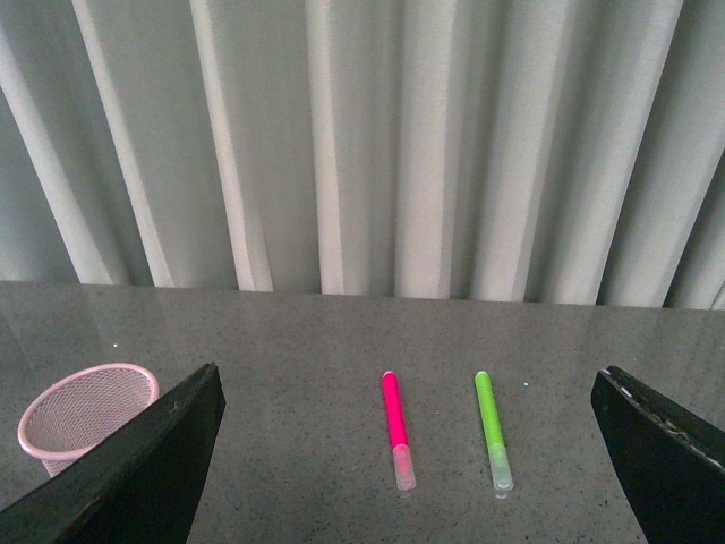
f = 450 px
Q1. What advance is still needed to bring the fingertips level with the pink pen (metres)? Just the number.
A1. 0.244

Q2. In this image, is the green marker less than 0.8 m from the tips of the fingers? True or false?
A2. True.

Q3. The pink pen: how far above or below the gripper axis, as the wrist camera sees it (metres)?
A3. down 0.262

